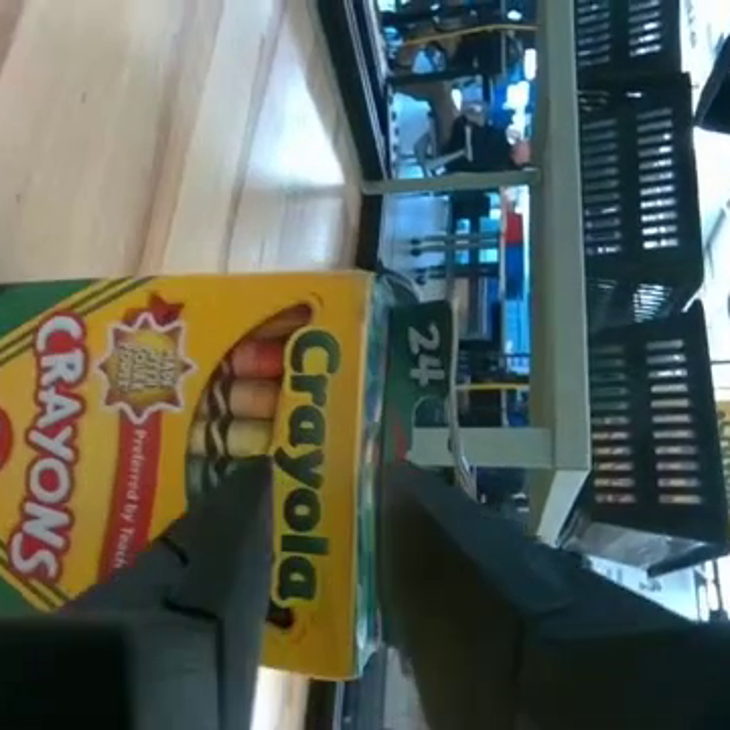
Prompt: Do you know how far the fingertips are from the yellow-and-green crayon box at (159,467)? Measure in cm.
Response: 3.8

